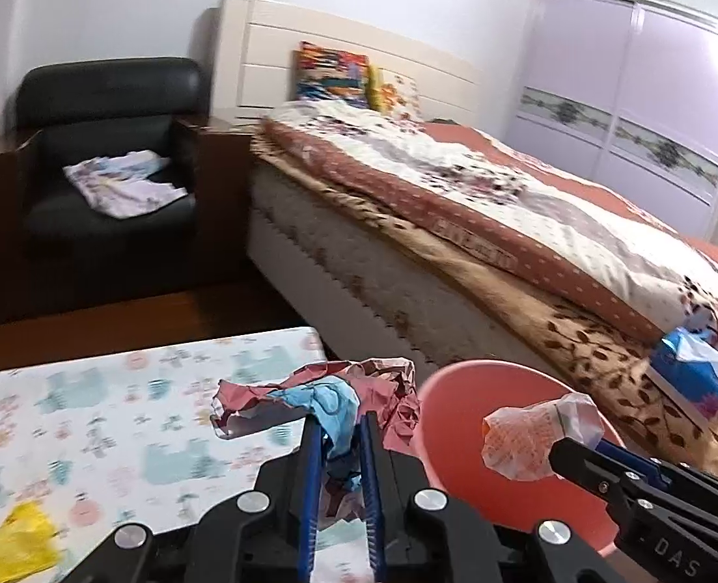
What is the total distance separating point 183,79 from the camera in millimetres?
1380

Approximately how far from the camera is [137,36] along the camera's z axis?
1271mm

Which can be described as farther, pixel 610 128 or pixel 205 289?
pixel 610 128

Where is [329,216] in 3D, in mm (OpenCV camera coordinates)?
(-69, -178, 948)

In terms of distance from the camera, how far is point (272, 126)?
51.64 inches

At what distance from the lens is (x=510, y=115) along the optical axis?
282.6cm

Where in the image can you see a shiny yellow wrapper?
(0, 554)

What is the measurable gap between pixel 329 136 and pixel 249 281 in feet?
1.931

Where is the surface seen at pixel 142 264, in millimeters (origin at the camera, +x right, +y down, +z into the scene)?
(-661, -94, 1104)

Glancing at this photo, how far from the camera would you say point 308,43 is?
1.577m

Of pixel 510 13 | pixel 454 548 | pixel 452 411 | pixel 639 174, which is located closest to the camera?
pixel 454 548

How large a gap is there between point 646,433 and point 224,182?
1.216 metres

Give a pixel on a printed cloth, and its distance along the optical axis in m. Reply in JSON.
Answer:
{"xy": [19, 417], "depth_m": 0.226}

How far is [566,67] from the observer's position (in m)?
2.361

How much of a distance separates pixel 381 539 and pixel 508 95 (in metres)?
3.277

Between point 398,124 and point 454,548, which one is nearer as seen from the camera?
point 454,548

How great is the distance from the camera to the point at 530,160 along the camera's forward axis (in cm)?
192.9

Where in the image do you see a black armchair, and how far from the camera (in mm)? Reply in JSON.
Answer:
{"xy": [110, 144], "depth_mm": 1214}

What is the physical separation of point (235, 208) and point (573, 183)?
1413mm

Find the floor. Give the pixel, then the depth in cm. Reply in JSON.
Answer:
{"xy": [84, 332], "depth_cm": 98.8}

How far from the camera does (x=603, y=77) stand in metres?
2.143
